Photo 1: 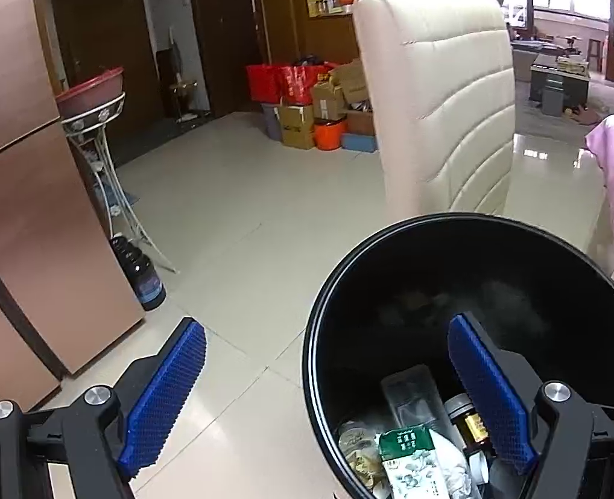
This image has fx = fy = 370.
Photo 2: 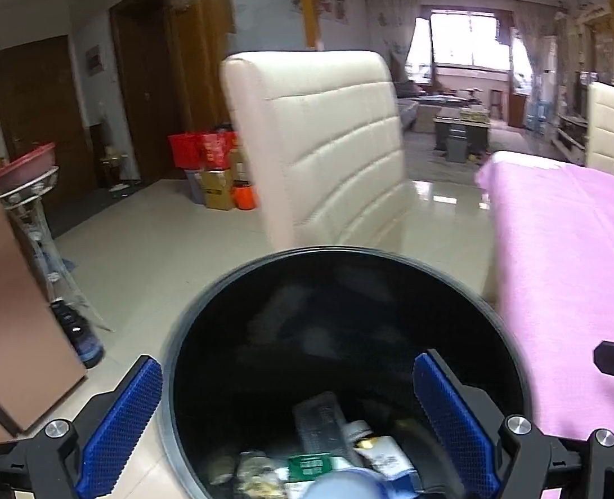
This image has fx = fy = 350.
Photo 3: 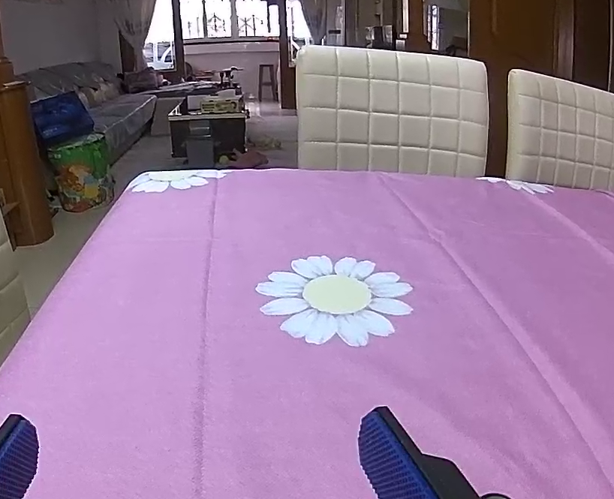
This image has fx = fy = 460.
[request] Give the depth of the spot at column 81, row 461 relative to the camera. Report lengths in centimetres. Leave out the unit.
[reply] 21.3
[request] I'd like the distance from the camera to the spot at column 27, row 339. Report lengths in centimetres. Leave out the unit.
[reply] 30.6
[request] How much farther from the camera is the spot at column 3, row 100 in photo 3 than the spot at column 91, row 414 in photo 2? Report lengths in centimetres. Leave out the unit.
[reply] 172.9
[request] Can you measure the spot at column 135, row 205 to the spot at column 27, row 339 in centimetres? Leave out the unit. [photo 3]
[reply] 29.1
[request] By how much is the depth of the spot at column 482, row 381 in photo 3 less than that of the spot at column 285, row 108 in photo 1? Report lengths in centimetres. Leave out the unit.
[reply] 211.7
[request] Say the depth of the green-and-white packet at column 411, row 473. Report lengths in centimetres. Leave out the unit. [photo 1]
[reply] 27.6
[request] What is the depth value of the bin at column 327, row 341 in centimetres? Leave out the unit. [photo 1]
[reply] 18.9
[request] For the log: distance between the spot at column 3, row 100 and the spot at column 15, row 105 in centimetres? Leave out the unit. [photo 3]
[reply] 7.9
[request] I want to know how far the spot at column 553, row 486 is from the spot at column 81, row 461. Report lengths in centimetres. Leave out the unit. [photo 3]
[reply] 27.4
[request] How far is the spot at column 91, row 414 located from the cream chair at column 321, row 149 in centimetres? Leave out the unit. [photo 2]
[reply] 36.3
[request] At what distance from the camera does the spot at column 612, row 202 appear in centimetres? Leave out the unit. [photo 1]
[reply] 34.0
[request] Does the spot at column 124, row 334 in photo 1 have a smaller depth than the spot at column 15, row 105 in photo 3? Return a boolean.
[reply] true
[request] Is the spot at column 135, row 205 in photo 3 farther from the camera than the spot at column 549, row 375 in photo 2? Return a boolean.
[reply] true
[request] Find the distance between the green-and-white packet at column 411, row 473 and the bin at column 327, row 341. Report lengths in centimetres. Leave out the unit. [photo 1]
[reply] 19.3
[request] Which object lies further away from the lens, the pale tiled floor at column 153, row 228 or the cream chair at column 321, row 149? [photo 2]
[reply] pale tiled floor
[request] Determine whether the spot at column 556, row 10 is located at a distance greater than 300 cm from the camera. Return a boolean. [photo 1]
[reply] true
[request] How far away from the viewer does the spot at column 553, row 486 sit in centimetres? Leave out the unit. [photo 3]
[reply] 21.8
